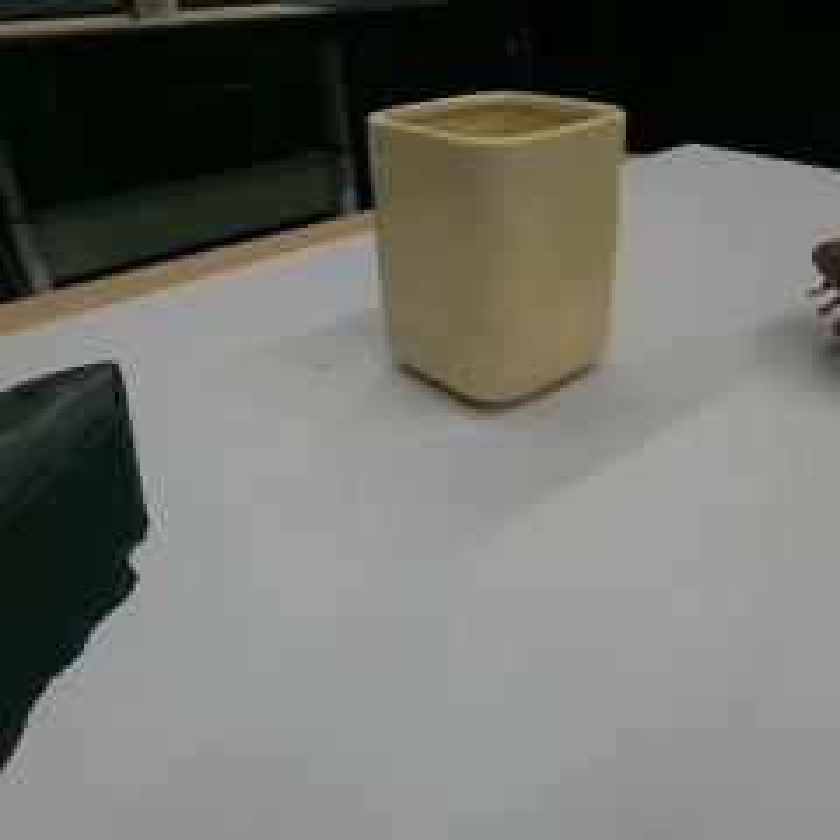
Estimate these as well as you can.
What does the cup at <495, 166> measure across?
9.5 cm.
